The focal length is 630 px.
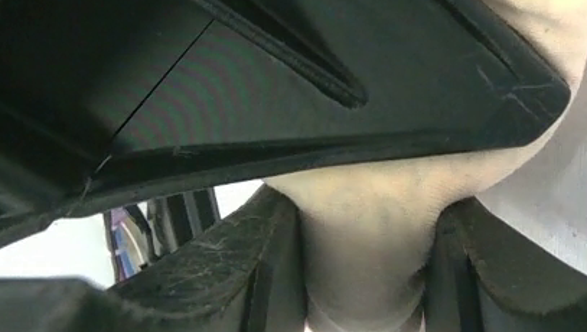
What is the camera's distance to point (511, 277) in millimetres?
79

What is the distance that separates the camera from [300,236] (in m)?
0.10

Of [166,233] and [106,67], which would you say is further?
[166,233]

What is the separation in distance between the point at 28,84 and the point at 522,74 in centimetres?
7.2

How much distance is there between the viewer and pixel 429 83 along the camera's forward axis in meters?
0.10

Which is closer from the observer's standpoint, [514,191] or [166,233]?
[514,191]

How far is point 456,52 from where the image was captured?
0.306ft

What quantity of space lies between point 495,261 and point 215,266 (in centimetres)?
3.8

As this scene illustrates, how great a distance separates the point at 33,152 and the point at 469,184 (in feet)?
0.22

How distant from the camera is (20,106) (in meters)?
0.09

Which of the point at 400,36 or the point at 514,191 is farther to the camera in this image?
the point at 514,191

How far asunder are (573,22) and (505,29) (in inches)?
0.48

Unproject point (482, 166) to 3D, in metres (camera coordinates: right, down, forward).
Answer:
(0.033, 0.000, 0.107)

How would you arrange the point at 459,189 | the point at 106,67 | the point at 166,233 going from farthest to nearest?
the point at 166,233 > the point at 459,189 > the point at 106,67

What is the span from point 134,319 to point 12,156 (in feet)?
0.19

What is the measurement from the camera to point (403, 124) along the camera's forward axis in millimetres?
100

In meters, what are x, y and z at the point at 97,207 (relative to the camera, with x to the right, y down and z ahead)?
(-0.027, 0.005, 0.093)

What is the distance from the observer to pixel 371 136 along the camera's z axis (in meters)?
0.10

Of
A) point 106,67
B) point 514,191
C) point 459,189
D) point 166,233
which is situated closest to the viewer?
point 106,67

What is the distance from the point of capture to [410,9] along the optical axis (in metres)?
0.09

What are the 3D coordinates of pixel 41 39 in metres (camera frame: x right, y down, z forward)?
(-0.032, -0.017, 0.084)

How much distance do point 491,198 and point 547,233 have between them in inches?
0.64

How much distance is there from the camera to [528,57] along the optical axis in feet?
0.31
